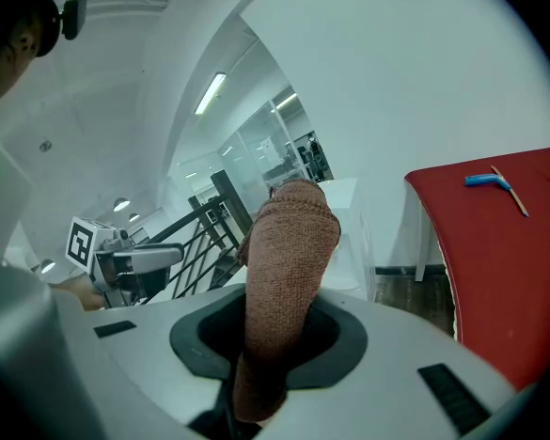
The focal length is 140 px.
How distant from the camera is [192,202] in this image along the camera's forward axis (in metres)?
2.420

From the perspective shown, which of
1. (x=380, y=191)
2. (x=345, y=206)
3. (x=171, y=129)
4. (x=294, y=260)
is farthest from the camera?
(x=171, y=129)

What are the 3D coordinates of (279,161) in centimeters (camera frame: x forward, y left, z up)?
(305.2, -11.4, 132.8)

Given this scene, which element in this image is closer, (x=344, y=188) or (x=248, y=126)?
(x=344, y=188)

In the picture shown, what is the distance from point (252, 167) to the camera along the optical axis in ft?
11.717

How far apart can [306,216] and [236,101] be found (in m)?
3.704

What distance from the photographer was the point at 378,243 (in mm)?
810

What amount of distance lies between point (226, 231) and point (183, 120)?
1531 mm

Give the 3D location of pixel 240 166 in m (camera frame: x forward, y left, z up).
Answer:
(3.790, 0.982, 1.510)

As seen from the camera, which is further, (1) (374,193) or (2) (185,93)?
(2) (185,93)

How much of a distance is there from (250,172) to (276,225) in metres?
3.917

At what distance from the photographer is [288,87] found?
2.019m

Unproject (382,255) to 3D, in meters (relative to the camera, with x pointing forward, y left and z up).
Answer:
(0.832, -0.727, -0.244)

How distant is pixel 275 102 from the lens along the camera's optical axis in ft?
7.903

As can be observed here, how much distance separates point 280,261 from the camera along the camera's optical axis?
0.067 meters

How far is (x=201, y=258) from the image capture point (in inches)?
100.83

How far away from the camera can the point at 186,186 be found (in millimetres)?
3250

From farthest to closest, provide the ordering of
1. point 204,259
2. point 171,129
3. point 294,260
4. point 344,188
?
point 204,259, point 171,129, point 344,188, point 294,260

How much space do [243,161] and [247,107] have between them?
4.565ft

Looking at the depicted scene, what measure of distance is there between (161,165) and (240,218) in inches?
80.30

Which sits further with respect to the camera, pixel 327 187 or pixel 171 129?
pixel 171 129

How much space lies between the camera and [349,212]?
0.409 meters

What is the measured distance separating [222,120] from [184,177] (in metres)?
1.797
